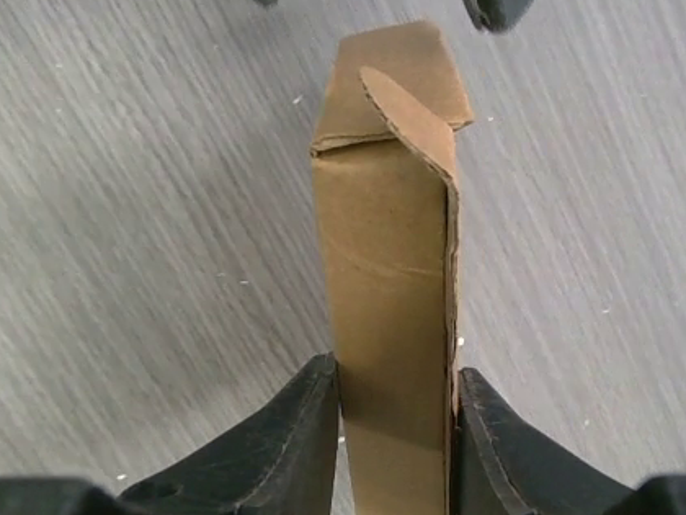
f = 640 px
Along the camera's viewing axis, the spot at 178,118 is 22.5 cm out.
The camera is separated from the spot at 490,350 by 26.7 cm.
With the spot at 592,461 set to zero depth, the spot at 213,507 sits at -21.8 cm.
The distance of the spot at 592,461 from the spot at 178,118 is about 23.1 cm.
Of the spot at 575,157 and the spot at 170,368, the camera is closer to the spot at 170,368.
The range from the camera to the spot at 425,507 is 13.3 cm.
